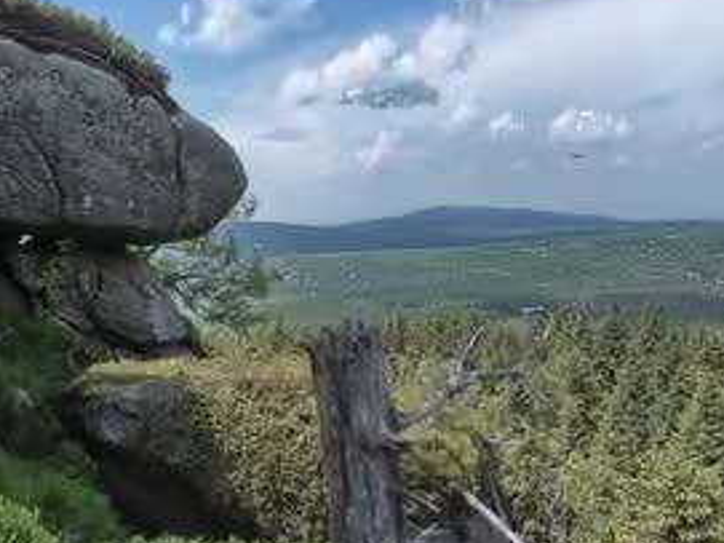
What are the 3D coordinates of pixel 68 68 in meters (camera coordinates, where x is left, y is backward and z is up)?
(5.03, -16.04, 3.45)

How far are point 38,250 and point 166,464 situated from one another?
19.3ft

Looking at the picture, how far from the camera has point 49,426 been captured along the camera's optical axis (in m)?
12.8

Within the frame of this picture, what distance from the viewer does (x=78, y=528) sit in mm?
10779

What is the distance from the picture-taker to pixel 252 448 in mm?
12371

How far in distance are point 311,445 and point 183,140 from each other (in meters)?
8.76

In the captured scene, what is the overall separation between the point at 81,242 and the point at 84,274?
64 centimetres

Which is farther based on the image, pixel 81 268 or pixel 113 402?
pixel 81 268

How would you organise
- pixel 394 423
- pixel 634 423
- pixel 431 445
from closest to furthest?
pixel 394 423
pixel 431 445
pixel 634 423

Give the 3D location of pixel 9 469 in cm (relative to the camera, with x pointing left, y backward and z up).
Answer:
(423, -1094, -238)

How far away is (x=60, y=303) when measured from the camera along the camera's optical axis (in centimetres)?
1618

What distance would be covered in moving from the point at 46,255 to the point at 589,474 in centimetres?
5420

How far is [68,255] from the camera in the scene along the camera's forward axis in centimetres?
1661

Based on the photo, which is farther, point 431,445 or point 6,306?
point 6,306

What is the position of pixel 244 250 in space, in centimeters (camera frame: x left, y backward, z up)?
(331, -2596, 57)

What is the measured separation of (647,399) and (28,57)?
6475 cm

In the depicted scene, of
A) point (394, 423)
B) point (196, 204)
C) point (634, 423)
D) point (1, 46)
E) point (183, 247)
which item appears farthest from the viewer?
point (634, 423)

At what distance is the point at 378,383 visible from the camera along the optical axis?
412 centimetres

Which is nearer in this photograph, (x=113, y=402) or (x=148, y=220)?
(x=113, y=402)

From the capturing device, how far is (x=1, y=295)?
50.4 feet

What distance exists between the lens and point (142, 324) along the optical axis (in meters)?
17.0

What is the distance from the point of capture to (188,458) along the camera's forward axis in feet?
41.0

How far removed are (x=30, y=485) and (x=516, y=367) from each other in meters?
8.85
